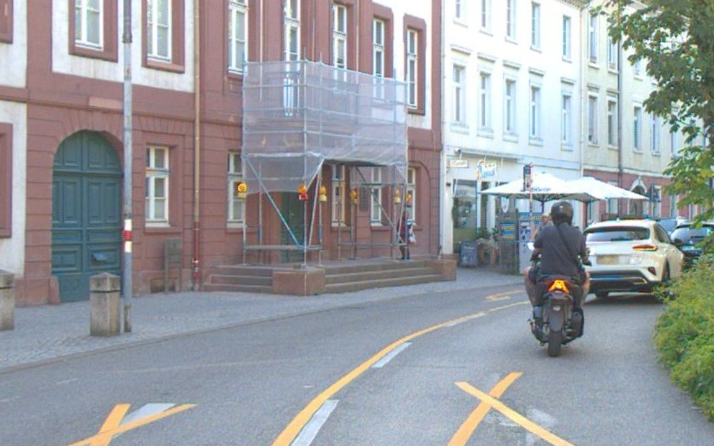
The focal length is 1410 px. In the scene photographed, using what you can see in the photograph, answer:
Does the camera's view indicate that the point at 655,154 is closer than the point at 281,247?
No

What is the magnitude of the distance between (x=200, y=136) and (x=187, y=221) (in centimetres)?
182

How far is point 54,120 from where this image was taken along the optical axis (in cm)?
2691

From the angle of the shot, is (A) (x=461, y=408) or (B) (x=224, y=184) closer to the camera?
(A) (x=461, y=408)

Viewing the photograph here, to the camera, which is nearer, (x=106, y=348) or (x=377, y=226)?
(x=106, y=348)

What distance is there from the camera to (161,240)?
3020 centimetres

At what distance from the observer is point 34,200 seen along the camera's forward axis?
26.4 meters

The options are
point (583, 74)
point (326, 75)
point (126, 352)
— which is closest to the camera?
point (126, 352)

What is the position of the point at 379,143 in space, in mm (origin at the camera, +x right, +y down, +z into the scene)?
(567, -1884, 35046)

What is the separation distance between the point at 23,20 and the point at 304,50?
10.8m

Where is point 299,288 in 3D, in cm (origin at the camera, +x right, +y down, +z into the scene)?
(-122, 135, 3033)

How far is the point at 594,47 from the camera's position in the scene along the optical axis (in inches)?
2351

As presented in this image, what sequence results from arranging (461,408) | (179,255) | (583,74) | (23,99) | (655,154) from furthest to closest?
(655,154), (583,74), (179,255), (23,99), (461,408)

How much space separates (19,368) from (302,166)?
1647 cm

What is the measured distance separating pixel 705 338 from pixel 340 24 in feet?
89.0

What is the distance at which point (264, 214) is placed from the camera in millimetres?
33505

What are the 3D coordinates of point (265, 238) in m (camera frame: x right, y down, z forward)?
(-2.15, 0.34, 33.45)

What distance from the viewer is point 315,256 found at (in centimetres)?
3594

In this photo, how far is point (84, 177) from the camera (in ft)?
92.1

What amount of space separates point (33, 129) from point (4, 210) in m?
1.57

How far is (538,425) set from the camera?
1024 cm

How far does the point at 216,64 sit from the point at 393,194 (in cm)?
1068

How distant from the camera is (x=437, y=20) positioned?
43775mm
